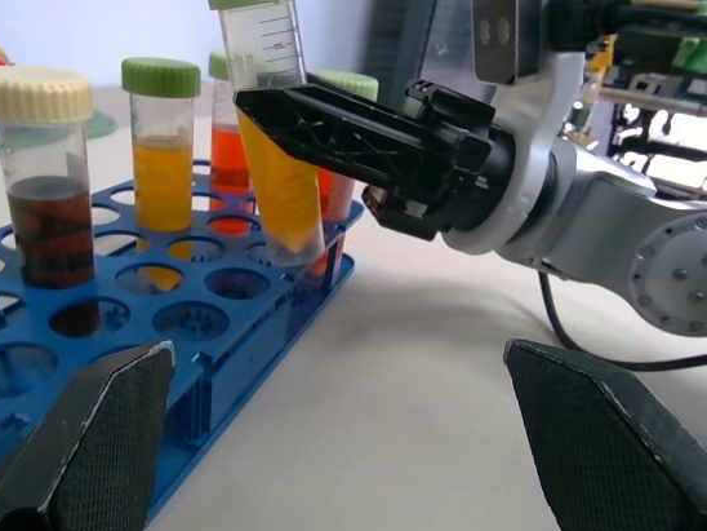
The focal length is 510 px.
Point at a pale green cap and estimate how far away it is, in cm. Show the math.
Location: (167, 78)
Edges: (122, 75), (201, 80)
Apparent size = √((201 - 122)² + (80 - 75)²) = 79 px
Physical size ≈ 3.3 cm
Depth = focal length · physical size / apparent size = 510 · 3.3 / 79 = 21.3 cm
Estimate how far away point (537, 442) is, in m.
0.091
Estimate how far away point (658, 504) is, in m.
0.061
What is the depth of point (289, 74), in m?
0.184
